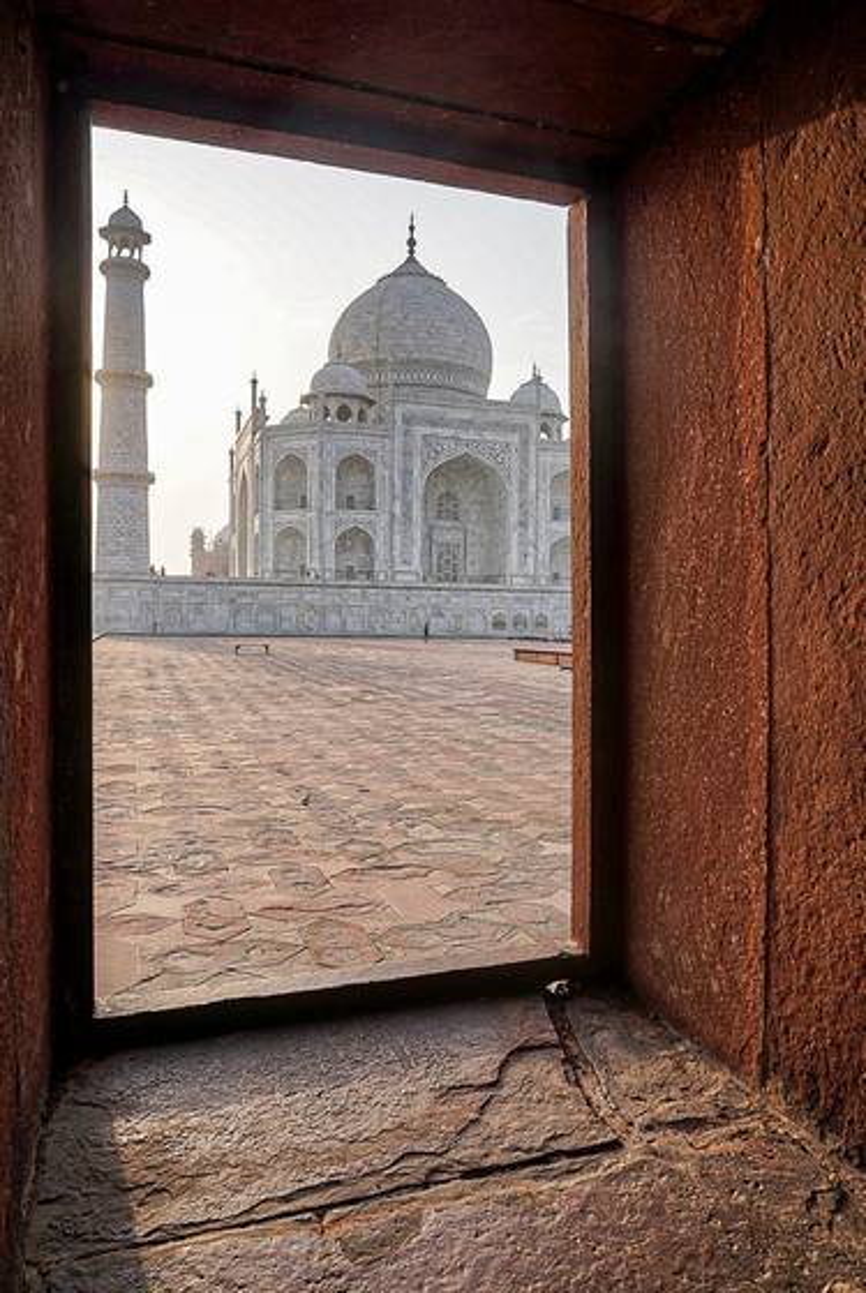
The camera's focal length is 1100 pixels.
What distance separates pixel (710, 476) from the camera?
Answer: 3.9 ft
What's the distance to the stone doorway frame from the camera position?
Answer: 3.9 ft
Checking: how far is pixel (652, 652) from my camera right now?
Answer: 4.3 ft
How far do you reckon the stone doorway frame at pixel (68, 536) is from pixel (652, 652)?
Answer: 2.2 ft
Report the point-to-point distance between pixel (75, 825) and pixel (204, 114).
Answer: 2.6 ft
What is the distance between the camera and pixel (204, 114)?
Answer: 4.0 ft
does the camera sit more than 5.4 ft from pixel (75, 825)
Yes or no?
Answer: No
